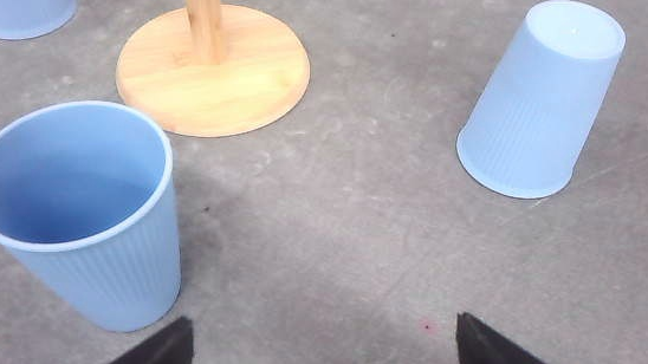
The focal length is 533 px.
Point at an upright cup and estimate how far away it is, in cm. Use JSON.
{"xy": [79, 208], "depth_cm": 28.9}
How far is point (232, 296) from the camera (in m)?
0.316
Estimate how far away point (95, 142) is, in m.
0.265
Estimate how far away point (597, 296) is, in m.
0.327
